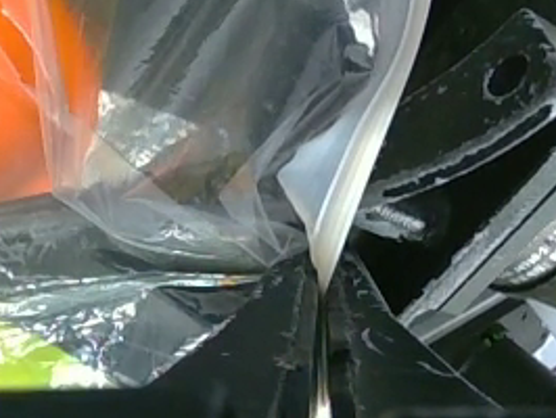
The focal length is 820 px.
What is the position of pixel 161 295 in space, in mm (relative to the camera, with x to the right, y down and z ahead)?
(-21, 16, 157)

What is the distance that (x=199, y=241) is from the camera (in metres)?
0.15

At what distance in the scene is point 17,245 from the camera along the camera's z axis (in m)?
0.15

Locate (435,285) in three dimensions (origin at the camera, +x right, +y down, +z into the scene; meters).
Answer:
(0.027, 0.013, 0.138)

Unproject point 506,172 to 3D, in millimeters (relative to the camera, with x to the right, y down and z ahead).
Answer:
(38, -6, 133)

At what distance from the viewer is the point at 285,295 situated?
0.391 ft

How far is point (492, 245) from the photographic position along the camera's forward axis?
0.14 metres

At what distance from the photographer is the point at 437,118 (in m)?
0.13

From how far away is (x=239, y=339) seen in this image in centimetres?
10.2

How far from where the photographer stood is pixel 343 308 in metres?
0.12

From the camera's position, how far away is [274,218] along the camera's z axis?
0.14m

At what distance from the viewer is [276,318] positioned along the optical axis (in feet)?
0.36
